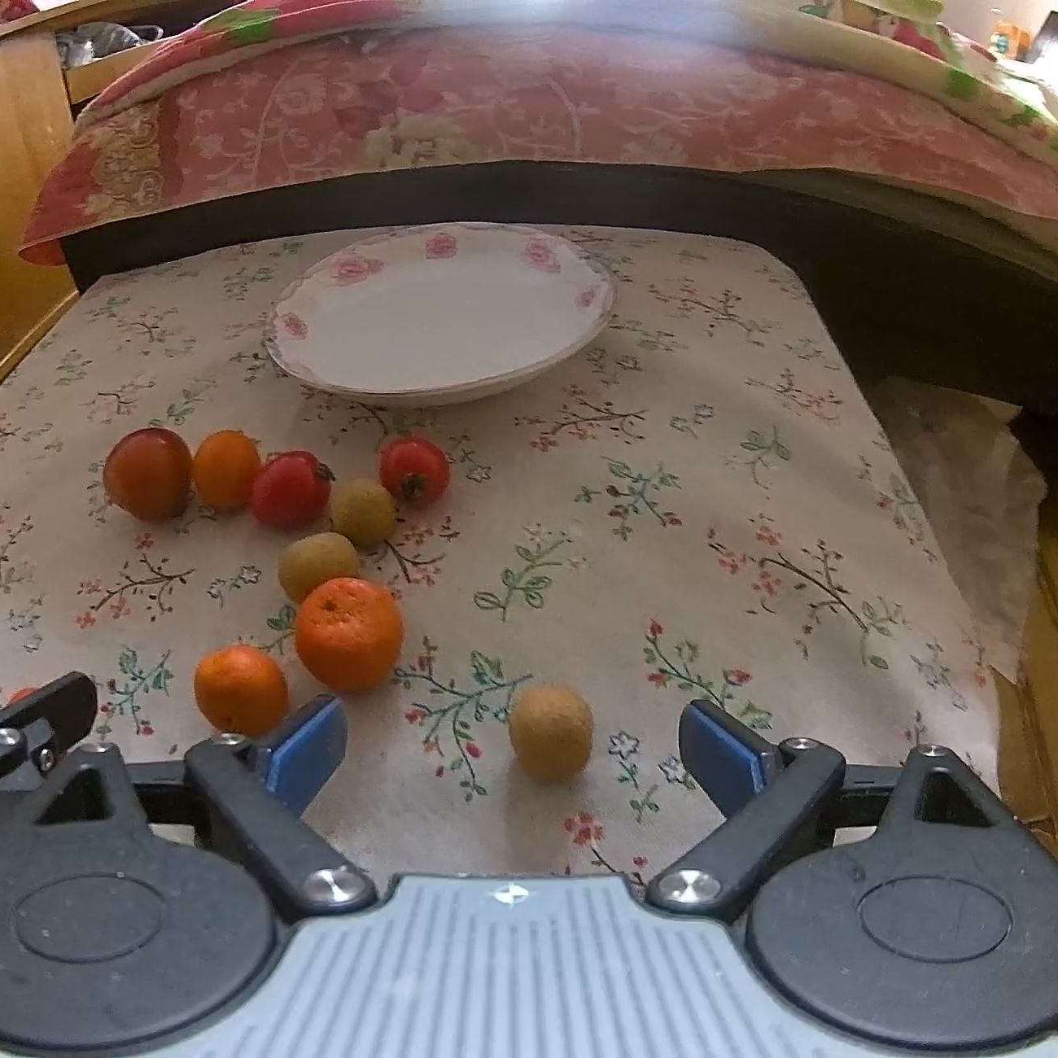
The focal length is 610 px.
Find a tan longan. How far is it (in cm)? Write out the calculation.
Location: (552, 725)
Opposite edges: (509, 734), (592, 734)
Span in pixels = 592 − 509 = 83 px
Actual span ≈ 2.4 cm
Depth = focal length × actual span / span in pixels = 610 × 2.4 / 83 = 17.6 cm
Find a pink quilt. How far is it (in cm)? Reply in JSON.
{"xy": [235, 108], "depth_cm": 33.8}
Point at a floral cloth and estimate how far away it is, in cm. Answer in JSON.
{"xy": [692, 512], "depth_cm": 23.5}
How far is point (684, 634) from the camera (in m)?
0.21
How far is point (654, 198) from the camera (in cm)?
37.6
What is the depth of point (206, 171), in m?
0.37
